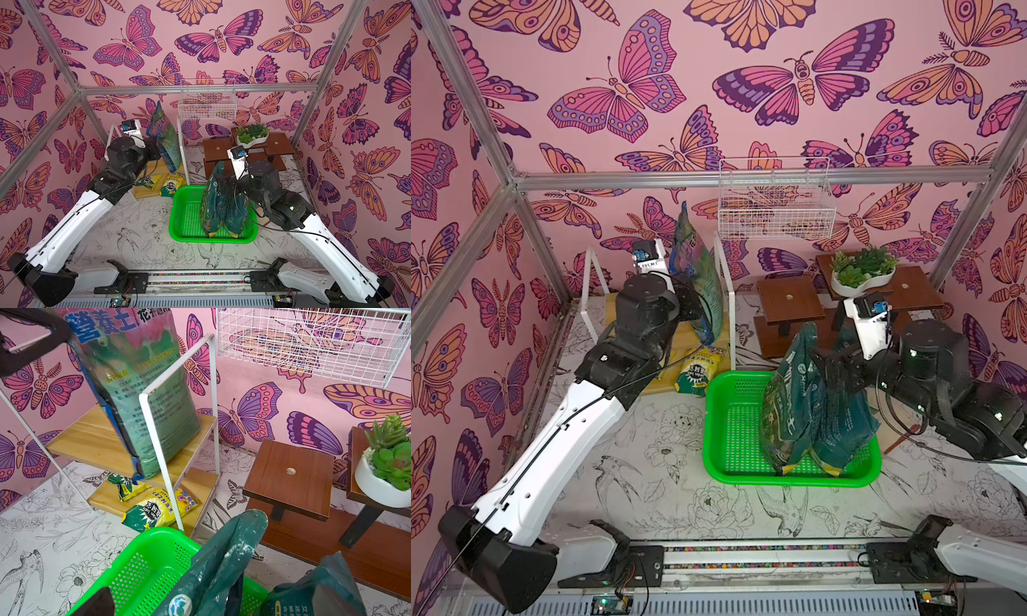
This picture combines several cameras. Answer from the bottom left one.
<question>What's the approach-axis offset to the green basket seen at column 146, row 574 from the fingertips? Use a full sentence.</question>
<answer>To be level with the green basket seen at column 146, row 574, the gripper must still advance 9.8 inches.</answer>
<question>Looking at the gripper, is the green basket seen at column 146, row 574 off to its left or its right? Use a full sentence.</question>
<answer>The lateral correction needed for the green basket seen at column 146, row 574 is to the left.</answer>
